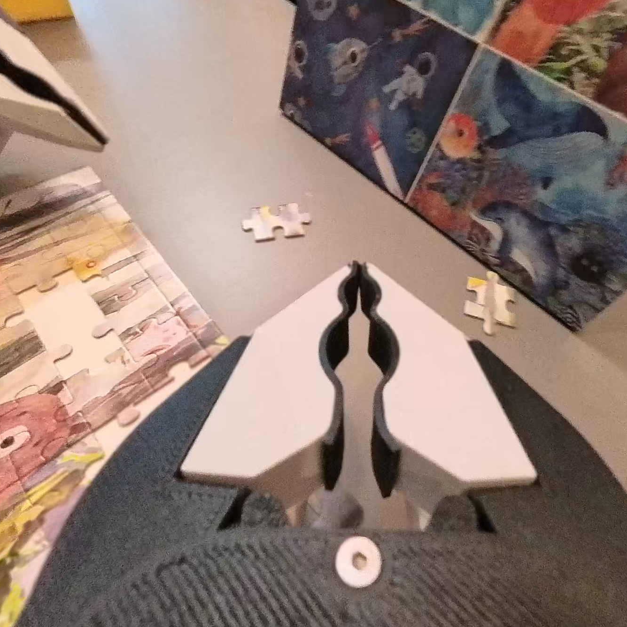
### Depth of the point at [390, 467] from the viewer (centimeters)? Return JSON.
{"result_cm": 7.4}

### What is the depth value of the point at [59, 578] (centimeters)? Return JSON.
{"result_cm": 5.8}

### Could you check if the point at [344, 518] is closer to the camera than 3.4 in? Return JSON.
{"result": false}

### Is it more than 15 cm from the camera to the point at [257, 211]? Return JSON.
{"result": true}

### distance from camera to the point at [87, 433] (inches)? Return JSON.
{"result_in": 8.0}

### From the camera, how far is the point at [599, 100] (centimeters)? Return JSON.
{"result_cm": 17.2}

